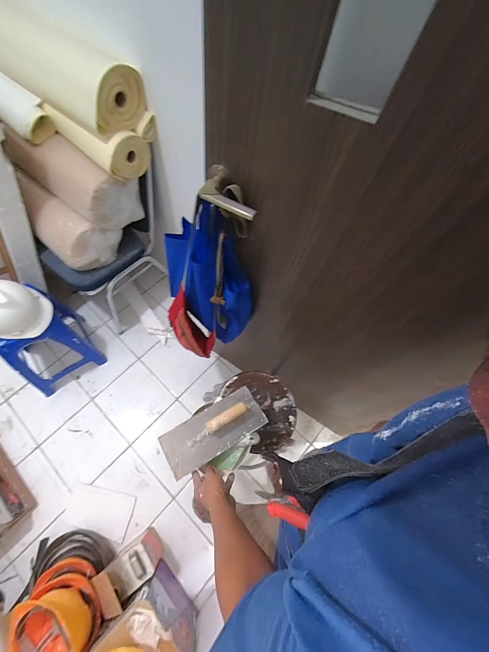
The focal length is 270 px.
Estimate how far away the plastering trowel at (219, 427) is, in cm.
66.6
